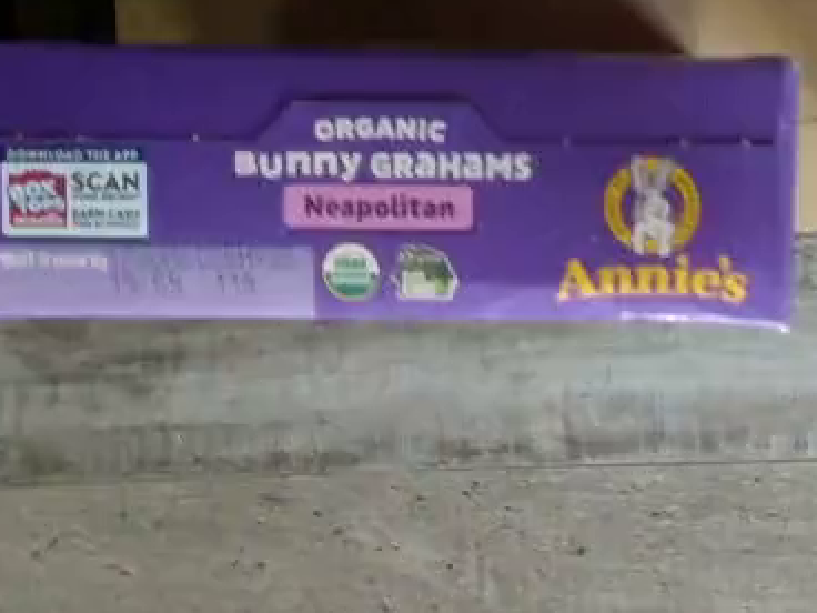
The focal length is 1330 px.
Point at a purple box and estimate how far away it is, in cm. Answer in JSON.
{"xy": [167, 183], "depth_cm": 22.3}
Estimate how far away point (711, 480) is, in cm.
48.7
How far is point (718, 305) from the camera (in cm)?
22.0
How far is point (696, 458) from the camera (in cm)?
48.7
